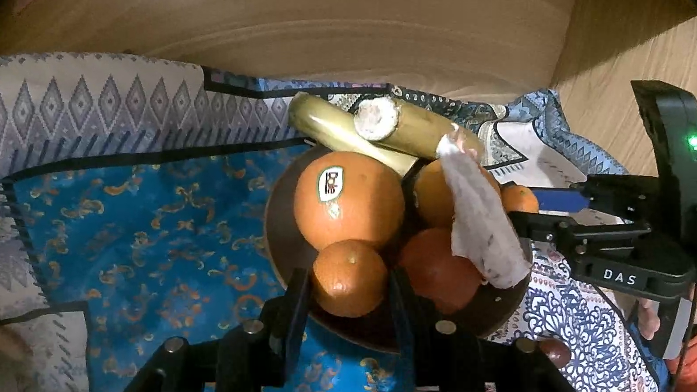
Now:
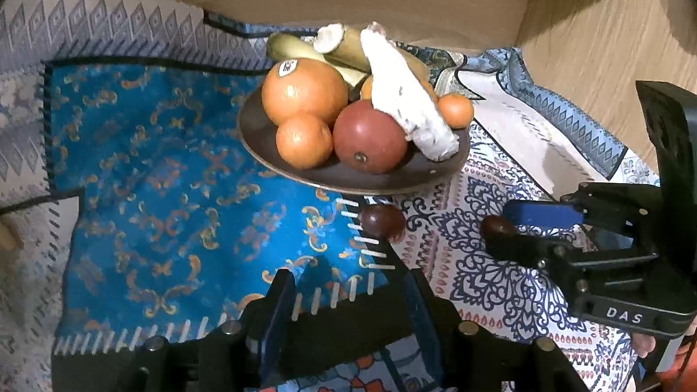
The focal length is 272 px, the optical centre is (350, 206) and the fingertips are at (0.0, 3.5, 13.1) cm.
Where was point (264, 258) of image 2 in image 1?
out of view
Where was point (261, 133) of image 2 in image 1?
[295, 244]
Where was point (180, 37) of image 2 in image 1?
[174, 117]
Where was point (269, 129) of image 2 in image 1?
[305, 244]
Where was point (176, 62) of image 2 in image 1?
[174, 152]
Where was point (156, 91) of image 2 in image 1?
[153, 195]
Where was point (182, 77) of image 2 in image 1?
[184, 170]
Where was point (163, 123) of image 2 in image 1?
[169, 227]
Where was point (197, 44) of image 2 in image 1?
[199, 120]
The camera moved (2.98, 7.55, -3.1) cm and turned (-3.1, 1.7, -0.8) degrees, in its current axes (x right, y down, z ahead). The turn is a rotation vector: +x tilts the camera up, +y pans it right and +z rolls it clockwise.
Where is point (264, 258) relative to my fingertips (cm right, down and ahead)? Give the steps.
Match in image 1: out of view, so can't triangulate
Depth by eye ≈ 14.4 cm
Right of the camera ≈ -4.8 cm
Down from the camera ≈ 2.9 cm
From the fingertips = (right, down, depth) - fingertips = (-4.8, 2.9, 14.4) - (0.0, 3.5, 13.1) = (-4.8, -0.6, 1.3) cm
Between the fingers? no
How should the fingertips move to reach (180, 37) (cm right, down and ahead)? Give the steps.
Match in image 1: (174, 117)
Lens distortion: too large to triangulate
Depth by eye ≈ 15.7 cm
Right of the camera ≈ -13.9 cm
Down from the camera ≈ -13.8 cm
From the fingertips = (right, down, depth) - fingertips = (-13.9, -13.8, 15.7) - (0.0, 3.5, 13.1) = (-13.9, -17.3, 2.6) cm
Between the fingers? no
